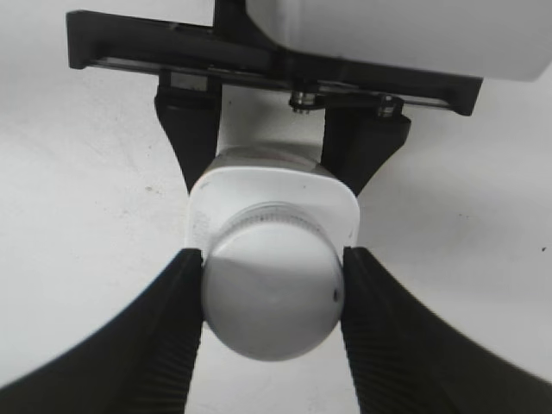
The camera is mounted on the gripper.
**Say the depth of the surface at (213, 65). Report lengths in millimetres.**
About 150 mm

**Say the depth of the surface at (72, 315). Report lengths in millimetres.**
About 236 mm

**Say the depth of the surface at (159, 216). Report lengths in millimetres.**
About 229 mm

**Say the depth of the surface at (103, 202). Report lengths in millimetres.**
About 228 mm

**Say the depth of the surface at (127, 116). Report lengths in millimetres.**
About 223 mm

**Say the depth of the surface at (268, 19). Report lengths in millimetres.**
About 87 mm

